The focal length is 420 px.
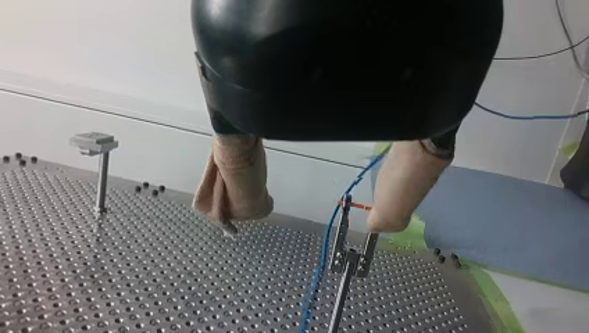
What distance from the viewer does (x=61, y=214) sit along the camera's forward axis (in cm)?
57.9

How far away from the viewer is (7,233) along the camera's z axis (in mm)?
498

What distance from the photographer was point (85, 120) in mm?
1202

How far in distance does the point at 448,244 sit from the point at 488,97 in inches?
25.85

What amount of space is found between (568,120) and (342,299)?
4.153ft

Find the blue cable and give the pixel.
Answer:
[324, 243]

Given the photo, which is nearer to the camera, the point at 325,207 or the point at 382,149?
the point at 325,207

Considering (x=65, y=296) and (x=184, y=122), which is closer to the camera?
(x=65, y=296)

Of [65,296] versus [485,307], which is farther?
[485,307]

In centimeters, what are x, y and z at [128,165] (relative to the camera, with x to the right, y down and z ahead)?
(-49.0, -4.0, 121.4)

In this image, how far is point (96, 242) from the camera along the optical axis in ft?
1.716

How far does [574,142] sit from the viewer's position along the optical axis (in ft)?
4.308

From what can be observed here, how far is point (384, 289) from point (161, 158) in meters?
0.850

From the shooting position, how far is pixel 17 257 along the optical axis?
455mm

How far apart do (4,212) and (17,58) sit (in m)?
1.049

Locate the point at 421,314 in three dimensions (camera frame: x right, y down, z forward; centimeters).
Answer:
(14.8, 16.3, 51.3)

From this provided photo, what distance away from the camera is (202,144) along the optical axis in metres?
1.208

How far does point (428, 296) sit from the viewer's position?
564 mm
